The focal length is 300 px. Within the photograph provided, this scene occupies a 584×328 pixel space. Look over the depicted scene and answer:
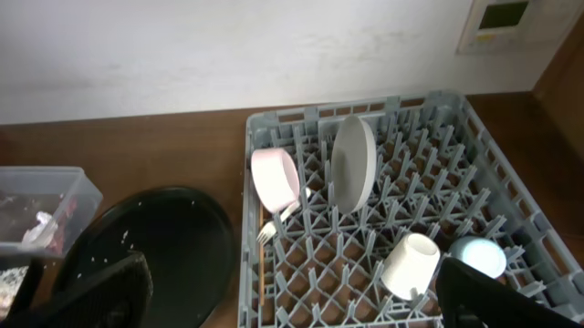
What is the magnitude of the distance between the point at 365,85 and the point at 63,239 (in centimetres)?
78.9

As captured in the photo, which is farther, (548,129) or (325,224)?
(548,129)

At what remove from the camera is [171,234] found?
2.073ft

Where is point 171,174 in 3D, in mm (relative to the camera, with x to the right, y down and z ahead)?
(-298, 28, 746)

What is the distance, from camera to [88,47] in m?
0.738

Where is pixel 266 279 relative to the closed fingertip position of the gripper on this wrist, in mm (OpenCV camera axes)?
(-41, 177, 447)

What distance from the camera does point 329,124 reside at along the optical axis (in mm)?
722

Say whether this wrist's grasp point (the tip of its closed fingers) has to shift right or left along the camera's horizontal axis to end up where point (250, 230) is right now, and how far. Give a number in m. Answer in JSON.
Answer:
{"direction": "left", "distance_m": 0.070}

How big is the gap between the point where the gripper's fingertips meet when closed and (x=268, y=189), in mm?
396

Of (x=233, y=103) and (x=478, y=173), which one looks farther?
(x=233, y=103)

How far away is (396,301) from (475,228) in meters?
0.217

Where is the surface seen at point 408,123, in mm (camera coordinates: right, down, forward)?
(290, -98, 719)

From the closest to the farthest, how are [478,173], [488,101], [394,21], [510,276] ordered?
1. [510,276]
2. [478,173]
3. [394,21]
4. [488,101]

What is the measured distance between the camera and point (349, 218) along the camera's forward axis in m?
0.598

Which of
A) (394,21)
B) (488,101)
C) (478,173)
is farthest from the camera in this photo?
(488,101)

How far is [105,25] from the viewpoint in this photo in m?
0.691

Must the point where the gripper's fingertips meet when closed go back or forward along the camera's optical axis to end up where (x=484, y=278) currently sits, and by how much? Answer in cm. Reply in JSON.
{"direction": "back", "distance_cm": 1.9}

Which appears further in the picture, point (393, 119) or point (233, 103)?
point (233, 103)

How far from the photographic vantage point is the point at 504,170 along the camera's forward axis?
0.539m

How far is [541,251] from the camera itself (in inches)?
18.71

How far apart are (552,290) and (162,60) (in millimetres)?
919

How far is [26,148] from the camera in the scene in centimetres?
87.8

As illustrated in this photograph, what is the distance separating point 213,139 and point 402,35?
54.1 centimetres

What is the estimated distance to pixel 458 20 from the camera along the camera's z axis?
0.655 m

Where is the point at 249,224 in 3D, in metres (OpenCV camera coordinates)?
(-0.071, 0.110, 0.533)

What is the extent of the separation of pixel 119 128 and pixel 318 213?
667 millimetres

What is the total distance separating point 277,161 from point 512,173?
42.0 cm
